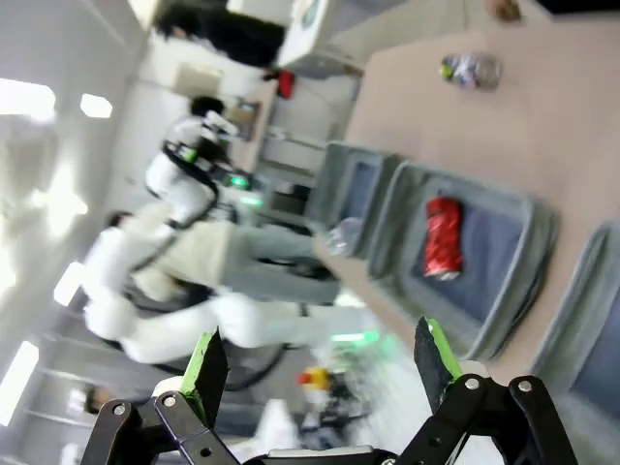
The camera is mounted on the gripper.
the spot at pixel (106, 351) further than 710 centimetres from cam Nope.
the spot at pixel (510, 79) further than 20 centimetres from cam Yep.
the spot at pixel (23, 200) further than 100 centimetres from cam Yep.
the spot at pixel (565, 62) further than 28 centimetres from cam Yep.
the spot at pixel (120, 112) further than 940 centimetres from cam Nope.
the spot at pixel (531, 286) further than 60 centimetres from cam Nope.
